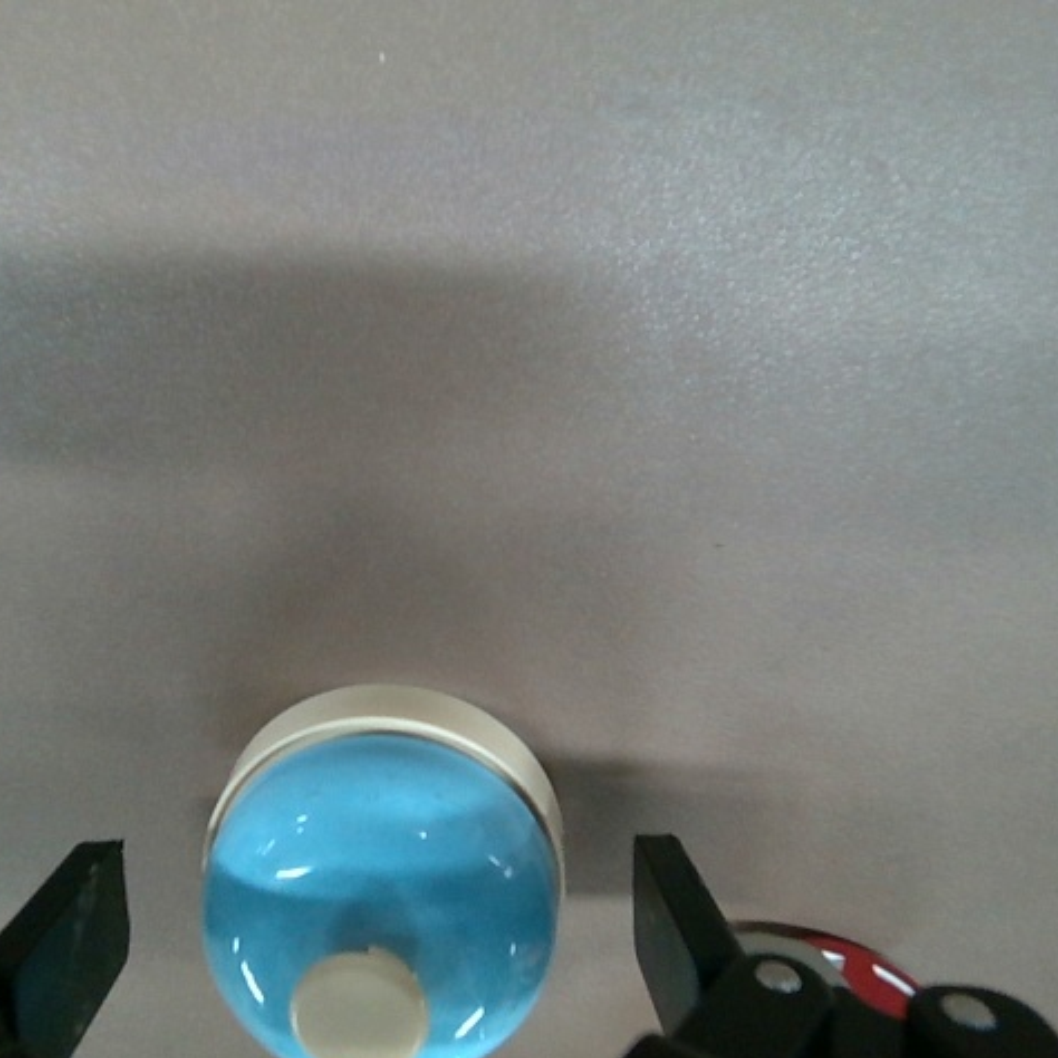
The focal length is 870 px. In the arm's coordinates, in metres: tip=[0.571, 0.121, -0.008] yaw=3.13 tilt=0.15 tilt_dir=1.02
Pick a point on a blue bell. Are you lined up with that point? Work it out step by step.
Blue bell: pixel (382, 880)
Spot straight below the gripper: (379, 853)
Error right in the image ≈ 0.006 m
Error up in the image ≈ 0.020 m, ignoring height (the point only appears below the landing spot because of the viewpoint)
Image right, in the arm's axes = (cos(yaw), sin(yaw)) = (cos(3.13), sin(3.13)) = (-1.000, 0.012)
Image up, in the arm's axes = (-sin(yaw), cos(yaw)) = (-0.012, -1.000)
Move = error right × image right + error up × image up = 0.006 × (-1.000, 0.012) + 0.020 × (-0.012, -1.000) = (-0.006, -0.020) m
Target = tip + move = (0.571, 0.121) + (-0.006, -0.020) = (0.565, 0.101) m
Length of the move = √((-0.006)² + (-0.020)²) = 0.021 m
Lined up (within 0.02 m)? 0.021 ≥ 0.02, so no
